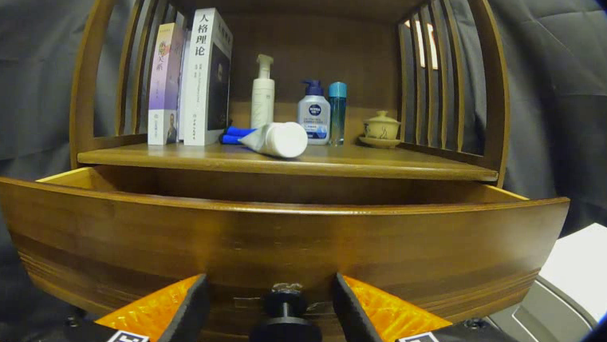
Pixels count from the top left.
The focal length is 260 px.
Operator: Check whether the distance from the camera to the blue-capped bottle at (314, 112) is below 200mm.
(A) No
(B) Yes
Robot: A
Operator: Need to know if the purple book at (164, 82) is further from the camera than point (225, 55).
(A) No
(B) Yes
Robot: A
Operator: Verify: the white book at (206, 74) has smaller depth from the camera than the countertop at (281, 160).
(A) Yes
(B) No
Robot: B
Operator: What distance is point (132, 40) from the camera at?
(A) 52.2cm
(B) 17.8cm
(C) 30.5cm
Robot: C
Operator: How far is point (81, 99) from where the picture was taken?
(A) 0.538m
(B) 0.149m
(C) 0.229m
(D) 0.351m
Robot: C
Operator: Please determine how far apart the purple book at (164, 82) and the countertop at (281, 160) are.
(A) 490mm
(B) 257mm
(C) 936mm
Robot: B
